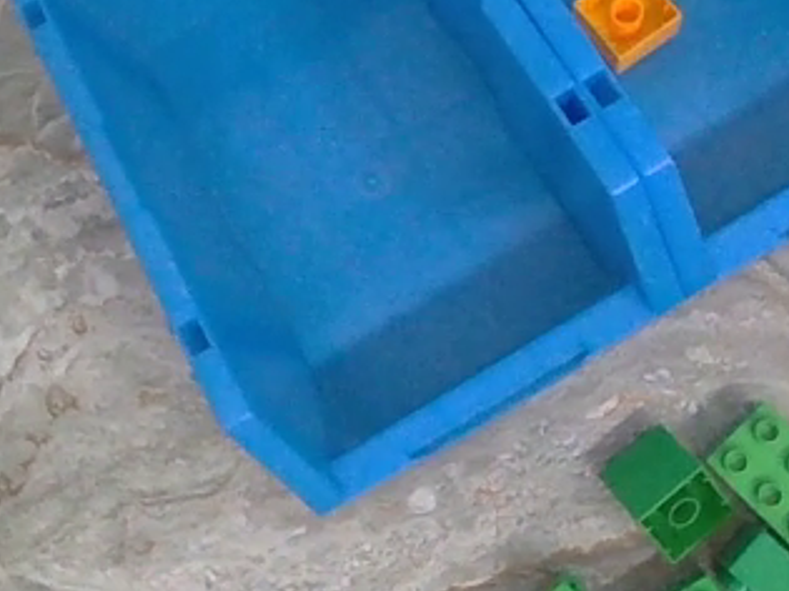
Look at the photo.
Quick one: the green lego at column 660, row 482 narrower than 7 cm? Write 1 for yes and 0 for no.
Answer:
1
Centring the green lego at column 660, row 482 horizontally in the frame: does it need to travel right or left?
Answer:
left
